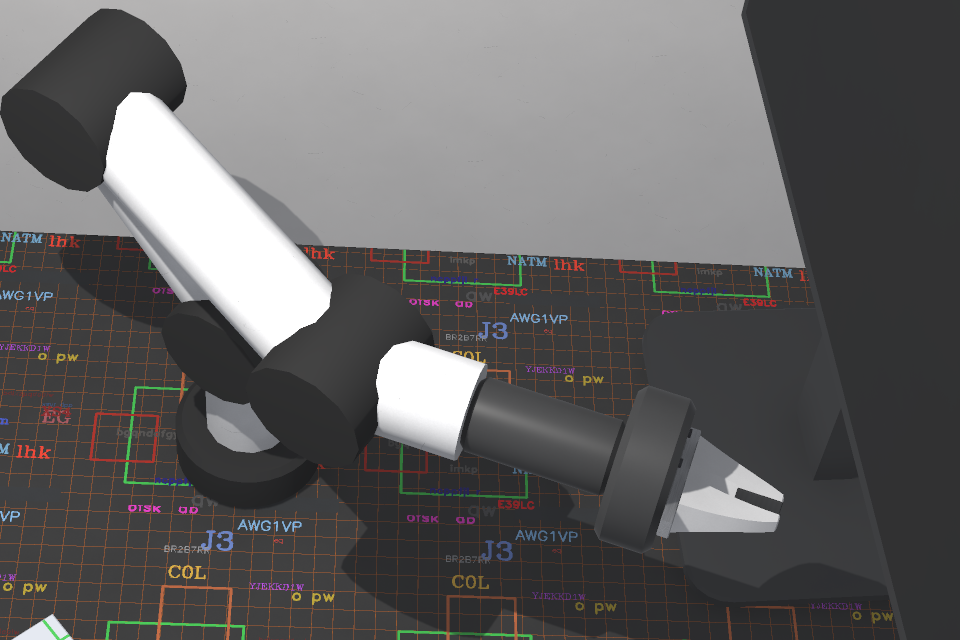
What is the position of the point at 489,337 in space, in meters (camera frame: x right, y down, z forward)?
(0.006, 0.011, 1.344)

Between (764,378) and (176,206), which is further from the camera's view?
(764,378)

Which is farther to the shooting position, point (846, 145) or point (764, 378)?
point (764, 378)

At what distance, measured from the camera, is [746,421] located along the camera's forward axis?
1307mm

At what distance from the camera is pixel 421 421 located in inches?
40.31

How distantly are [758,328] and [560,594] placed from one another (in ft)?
0.80

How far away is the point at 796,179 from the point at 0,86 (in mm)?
581

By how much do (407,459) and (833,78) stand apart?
349 mm

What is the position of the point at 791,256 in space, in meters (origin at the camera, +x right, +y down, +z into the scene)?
(0.247, -0.050, 1.630)

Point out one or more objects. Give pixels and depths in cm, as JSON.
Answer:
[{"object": "monitor", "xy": [877, 316], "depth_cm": 111.9}]

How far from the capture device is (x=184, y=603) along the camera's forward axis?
3.950ft

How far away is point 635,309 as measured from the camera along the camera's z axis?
136.9 cm

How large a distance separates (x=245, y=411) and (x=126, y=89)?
0.22 m

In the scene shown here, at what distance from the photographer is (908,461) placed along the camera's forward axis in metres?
1.08

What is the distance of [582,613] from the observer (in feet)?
4.01

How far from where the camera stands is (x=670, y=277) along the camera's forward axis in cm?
138.8

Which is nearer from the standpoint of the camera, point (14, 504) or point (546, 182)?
point (14, 504)

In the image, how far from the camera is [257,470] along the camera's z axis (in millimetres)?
1223
